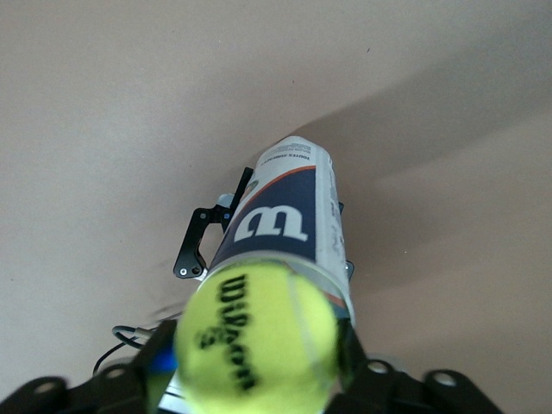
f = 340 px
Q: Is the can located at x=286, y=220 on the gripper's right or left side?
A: Looks like right.
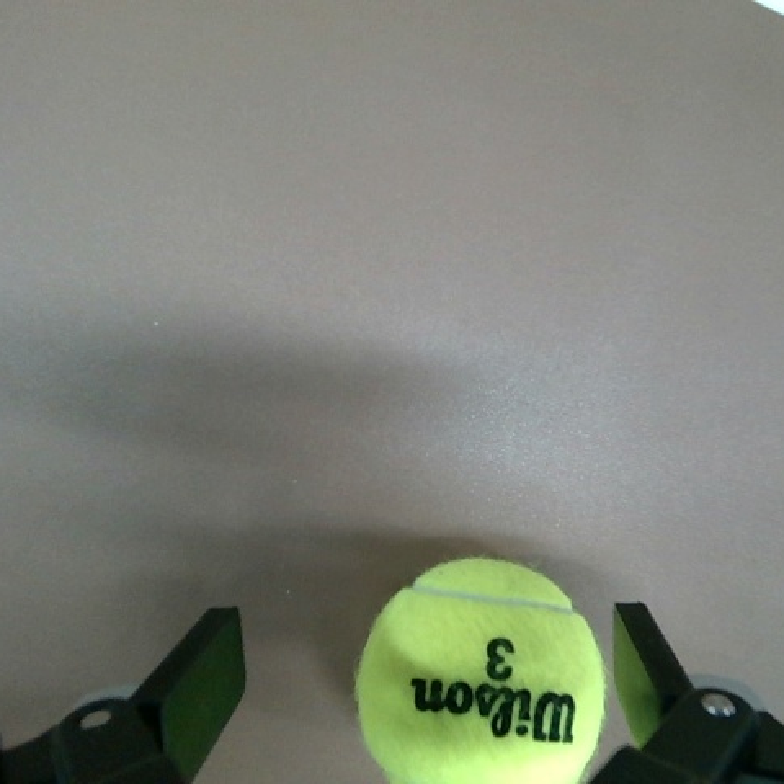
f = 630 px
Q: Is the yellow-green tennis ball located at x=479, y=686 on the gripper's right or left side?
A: Looks like right.
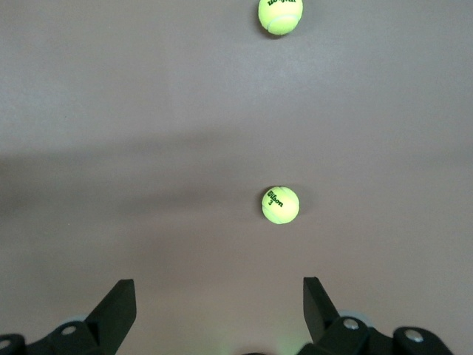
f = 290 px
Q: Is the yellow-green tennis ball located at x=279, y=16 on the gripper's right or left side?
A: Looks like right.
